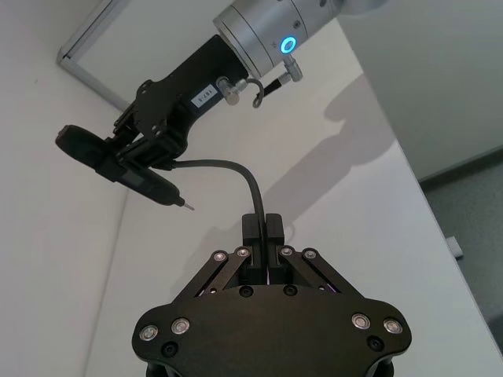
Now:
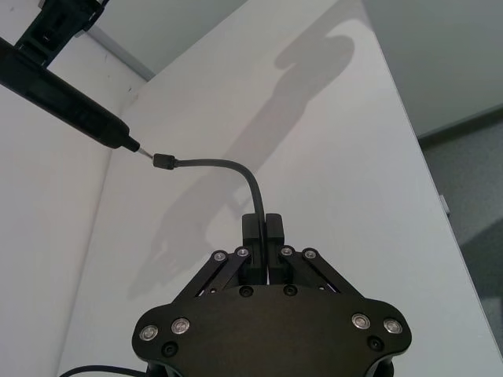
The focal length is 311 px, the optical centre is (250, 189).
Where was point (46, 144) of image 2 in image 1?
[60, 203]
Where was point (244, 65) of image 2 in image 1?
[251, 123]
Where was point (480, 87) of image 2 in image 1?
[479, 130]
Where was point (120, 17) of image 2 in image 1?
[131, 78]
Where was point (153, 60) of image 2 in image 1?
hidden
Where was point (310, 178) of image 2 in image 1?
[324, 241]
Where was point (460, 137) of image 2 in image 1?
[465, 177]
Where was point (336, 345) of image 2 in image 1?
on the gripper
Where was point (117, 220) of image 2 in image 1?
[128, 278]
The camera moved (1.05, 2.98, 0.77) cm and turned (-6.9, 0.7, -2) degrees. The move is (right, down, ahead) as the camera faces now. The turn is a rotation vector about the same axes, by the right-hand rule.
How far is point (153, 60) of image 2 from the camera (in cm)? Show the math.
Match in image 1: hidden, so can't triangulate
Estimated depth ~ 90.4 cm
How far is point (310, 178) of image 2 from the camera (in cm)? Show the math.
Match in image 1: (324, 241)
Lens distortion: small
With the camera's turn undone = (324, 241) rotated by (6.9, -0.7, 2) degrees = (318, 205)
Shift in y = 205 - 178 = 27 px
Pixels from centre = 205 - 189 = 16 px
Depth = (focal length * move down - pixels from centre * move ahead) / shift = (311 * 2.98 - 16 * 0.77) / 27 = (926.78 - 12.32) / 27 = 914.46 / 27 = 33.9 cm
